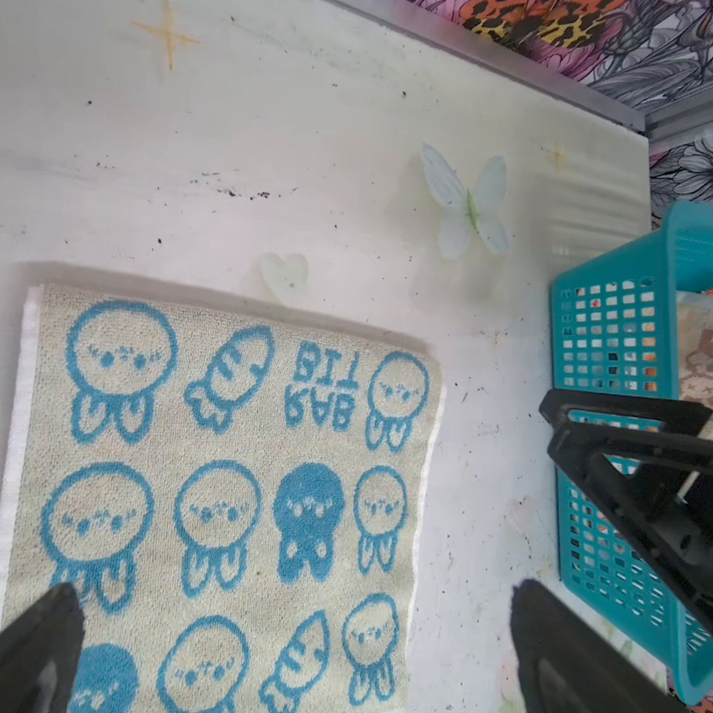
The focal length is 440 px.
Straight-line range from the fingertips to the teal basket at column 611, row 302: 38 centimetres.
The side offset from the fingertips to the towel at column 221, row 446 works out to 4 centimetres to the left.
The fingertips would draw level with the towel at column 221, row 446 after a forward move of 14 centimetres.
